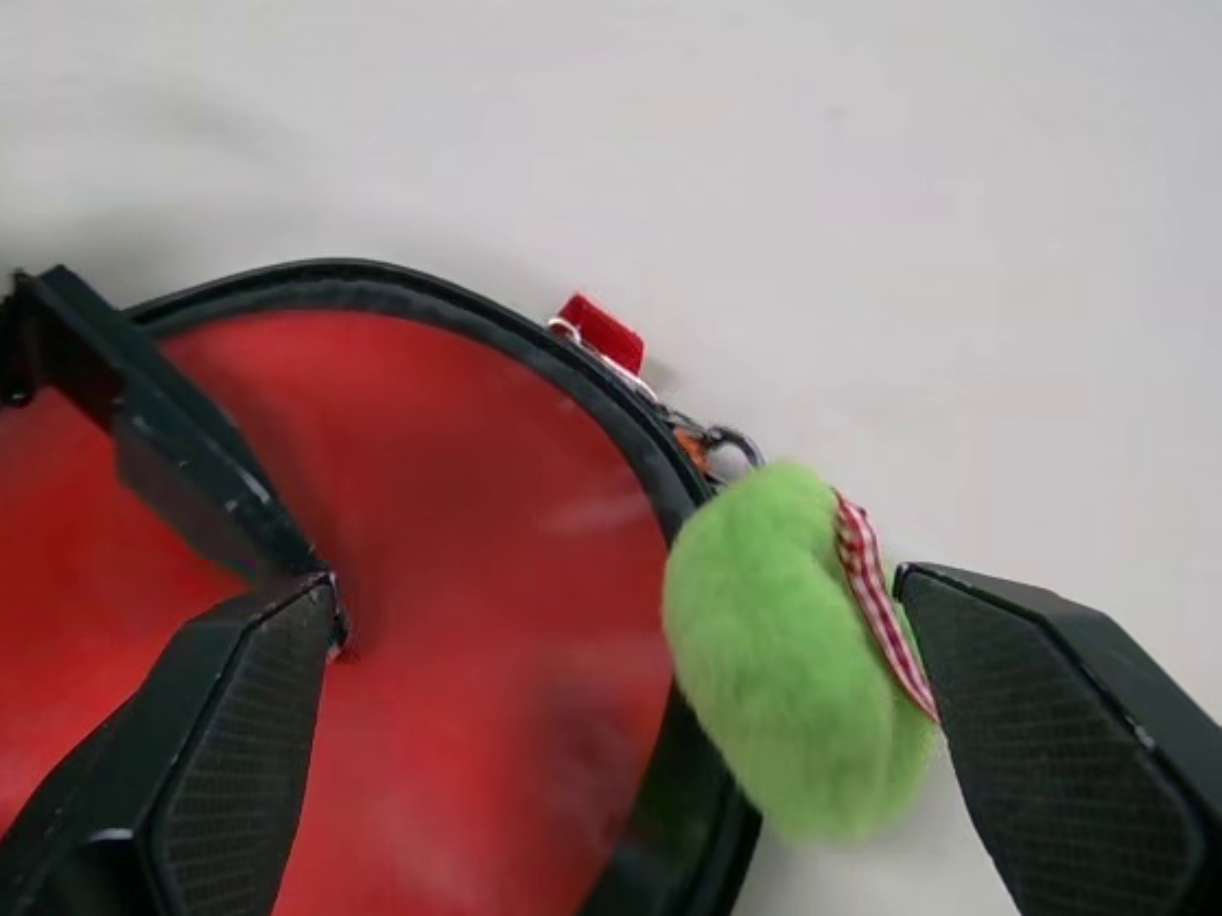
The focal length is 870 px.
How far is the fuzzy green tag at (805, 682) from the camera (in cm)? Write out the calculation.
Actual span ≈ 5.8 cm
Endpoints: (728, 489), (866, 834)
Apparent span = √((866 - 728)² + (834 - 489)²) = 372 px
Distance = focal length · actual span / apparent span = 870 · 5.8 / 372 = 13.6 cm
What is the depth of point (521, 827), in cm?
14.4
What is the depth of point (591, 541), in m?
0.172
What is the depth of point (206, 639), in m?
0.076
